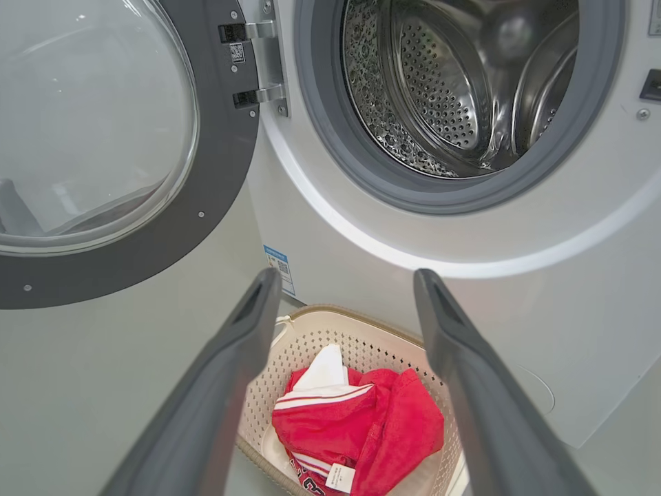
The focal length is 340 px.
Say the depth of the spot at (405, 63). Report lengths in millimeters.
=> approximately 653 millimeters
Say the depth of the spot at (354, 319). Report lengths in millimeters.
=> approximately 467 millimeters
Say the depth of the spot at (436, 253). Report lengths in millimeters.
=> approximately 405 millimeters
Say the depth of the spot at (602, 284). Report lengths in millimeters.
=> approximately 291 millimeters
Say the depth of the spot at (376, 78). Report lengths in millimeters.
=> approximately 636 millimeters
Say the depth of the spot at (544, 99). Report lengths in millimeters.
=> approximately 528 millimeters
